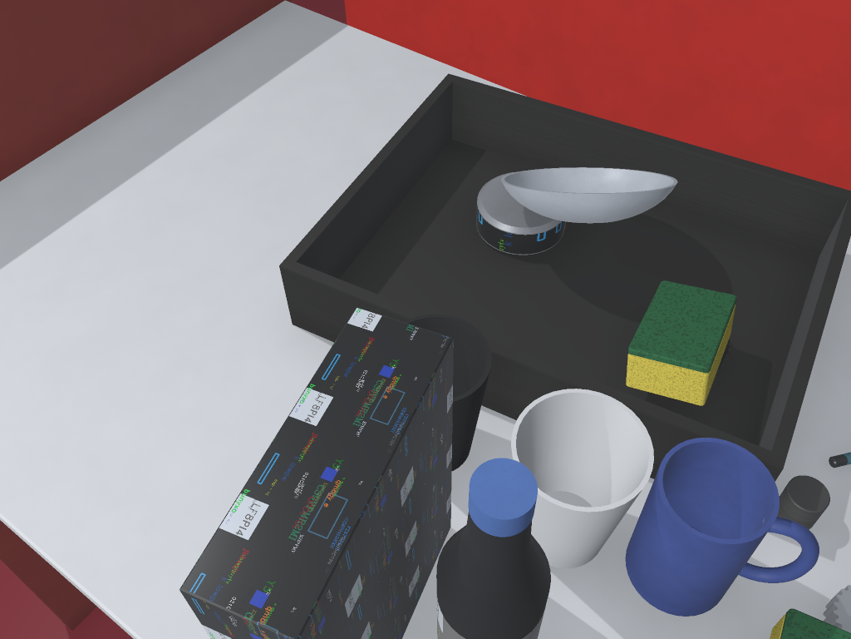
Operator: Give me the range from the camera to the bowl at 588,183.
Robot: 77.0 cm
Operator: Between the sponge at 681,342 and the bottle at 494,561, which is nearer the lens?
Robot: The bottle
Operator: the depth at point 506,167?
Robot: 84.5 cm
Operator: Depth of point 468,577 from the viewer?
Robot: 40.0 cm
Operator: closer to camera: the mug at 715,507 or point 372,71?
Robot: The mug at 715,507
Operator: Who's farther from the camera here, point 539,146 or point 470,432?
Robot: Point 539,146
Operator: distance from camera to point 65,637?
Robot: 131.5 cm
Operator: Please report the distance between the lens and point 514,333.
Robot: 70.6 cm
